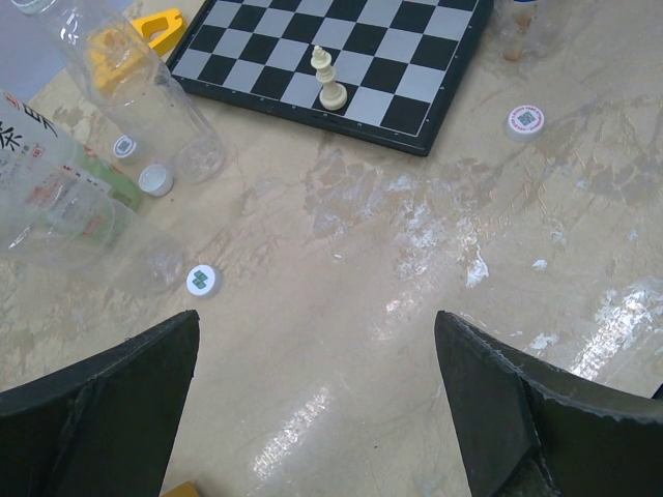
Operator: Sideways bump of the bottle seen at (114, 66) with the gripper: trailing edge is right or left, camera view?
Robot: right
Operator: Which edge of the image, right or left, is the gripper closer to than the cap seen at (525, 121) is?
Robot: left
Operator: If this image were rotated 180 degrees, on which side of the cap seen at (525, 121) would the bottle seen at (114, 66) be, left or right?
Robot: right
